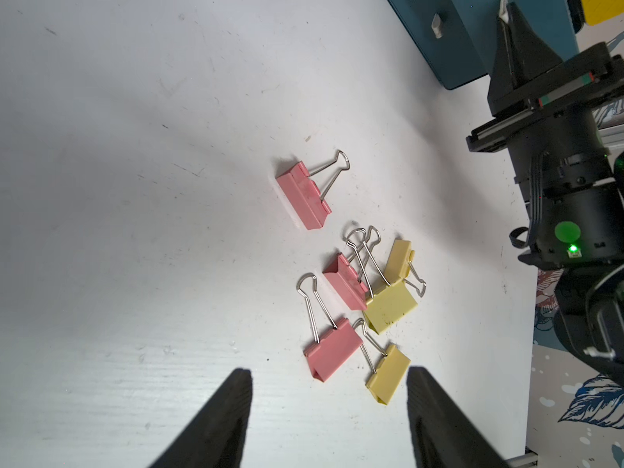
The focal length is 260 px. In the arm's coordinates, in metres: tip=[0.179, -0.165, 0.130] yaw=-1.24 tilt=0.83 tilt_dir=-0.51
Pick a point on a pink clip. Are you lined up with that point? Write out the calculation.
Pink clip: pixel (341, 275)
Going straight down, the gripper lands at: (223, 310)
Error right in the image ≈ 0.097 m
Error up in the image ≈ 0.017 m
Image right, in the arm's axes = (cos(yaw), sin(yaw)) = (cos(-1.24), sin(-1.24)) = (0.325, -0.946)
Image up, in the arm's axes = (-sin(yaw), cos(yaw)) = (0.946, 0.325)
Move = error right * image right + error up * image up = 0.097 * (0.325, -0.946) + 0.017 * (0.946, 0.325) = (0.048, -0.086) m
Goal = tip + move = (0.179, -0.165) + (0.048, -0.086) = (0.227, -0.251) m
Length of the move = sqrt(0.048^2 + (-0.086)^2) = 0.098 m
Lined up (within 0.02 m)? 0.098 >= 0.02, so no
